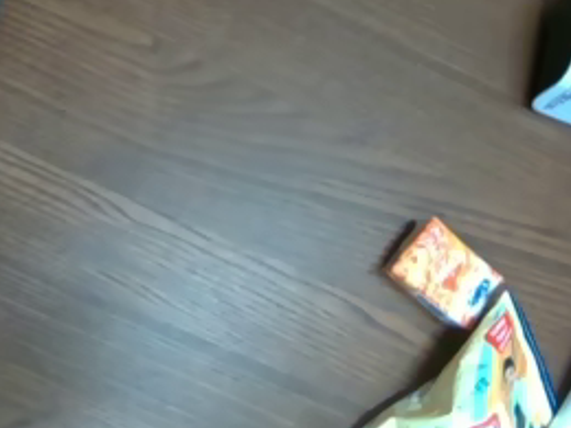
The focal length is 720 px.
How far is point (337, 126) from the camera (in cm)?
56.6
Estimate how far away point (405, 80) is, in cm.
58.8
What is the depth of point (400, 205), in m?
0.564
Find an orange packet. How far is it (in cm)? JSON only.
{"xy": [438, 271], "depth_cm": 52.7}
